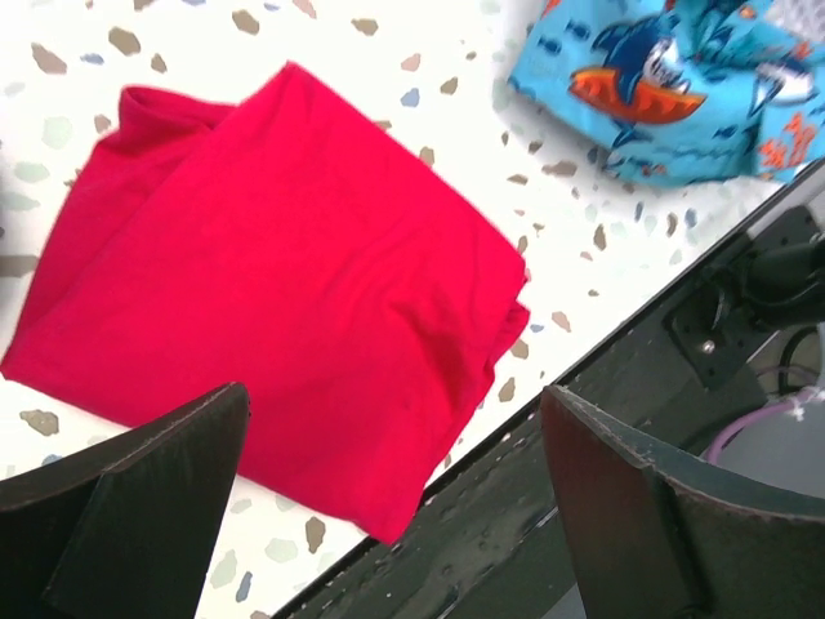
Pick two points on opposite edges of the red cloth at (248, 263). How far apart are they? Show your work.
Physical size ≈ 26.2 cm
Opposite edges: (74, 188), (493, 370)
Size in pixels = √((493 − 74)² + (370 − 188)²) = 457 px
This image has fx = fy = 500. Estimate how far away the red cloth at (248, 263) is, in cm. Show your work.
Depth = focal length × physical size ÷ size in pixels = 500 × 26.2 ÷ 457 = 28.7 cm
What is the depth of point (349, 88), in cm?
33.1
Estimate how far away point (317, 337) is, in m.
0.29
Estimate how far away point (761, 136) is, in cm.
30.2
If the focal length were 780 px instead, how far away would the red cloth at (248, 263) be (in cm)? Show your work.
Depth = focal length × physical size ÷ size in pixels = 780 × 26.2 ÷ 457 = 44.7 cm
